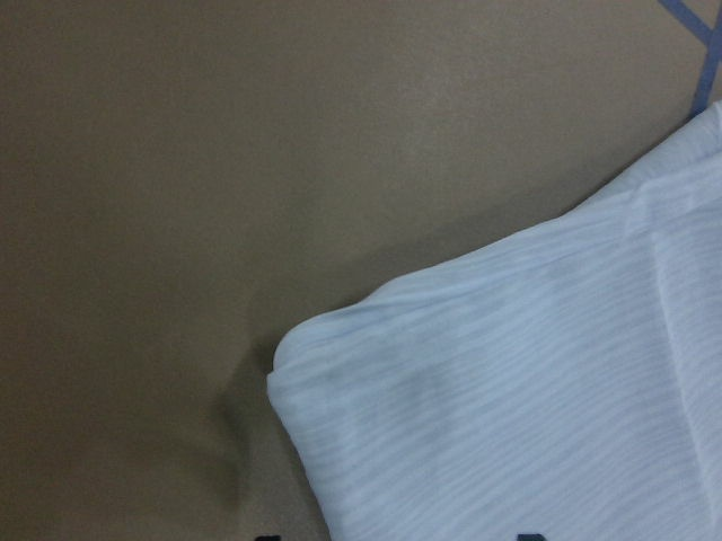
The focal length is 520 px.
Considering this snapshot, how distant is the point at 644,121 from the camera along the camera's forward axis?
0.236 meters

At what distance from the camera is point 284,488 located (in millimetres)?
167

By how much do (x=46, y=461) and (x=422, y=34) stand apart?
0.183 meters

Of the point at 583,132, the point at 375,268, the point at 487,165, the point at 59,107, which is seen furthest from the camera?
the point at 583,132

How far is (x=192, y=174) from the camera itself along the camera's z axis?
0.519 feet

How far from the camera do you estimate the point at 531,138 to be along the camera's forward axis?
8.31 inches

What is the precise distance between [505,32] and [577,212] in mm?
77

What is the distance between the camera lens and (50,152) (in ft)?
0.470

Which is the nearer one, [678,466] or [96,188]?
[96,188]

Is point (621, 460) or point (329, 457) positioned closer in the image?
point (329, 457)

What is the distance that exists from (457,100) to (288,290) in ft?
0.316

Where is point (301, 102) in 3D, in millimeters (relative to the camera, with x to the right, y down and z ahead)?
(-20, -56, 172)

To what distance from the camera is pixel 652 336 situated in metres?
0.224

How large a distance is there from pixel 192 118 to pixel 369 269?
0.243ft

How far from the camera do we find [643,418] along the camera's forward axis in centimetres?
22.2

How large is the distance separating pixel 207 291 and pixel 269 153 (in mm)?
48

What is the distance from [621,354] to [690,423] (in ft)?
0.181

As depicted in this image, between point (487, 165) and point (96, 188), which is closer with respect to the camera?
point (96, 188)

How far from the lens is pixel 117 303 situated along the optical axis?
5.88 inches

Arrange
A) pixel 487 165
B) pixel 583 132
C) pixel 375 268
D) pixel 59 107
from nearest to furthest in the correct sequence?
1. pixel 59 107
2. pixel 375 268
3. pixel 487 165
4. pixel 583 132

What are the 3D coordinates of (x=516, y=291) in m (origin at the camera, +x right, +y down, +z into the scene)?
(0.057, 0.007, 0.192)

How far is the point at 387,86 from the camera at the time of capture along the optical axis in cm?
18.5

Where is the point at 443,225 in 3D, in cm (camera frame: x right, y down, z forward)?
(3.0, -1.8, 19.3)
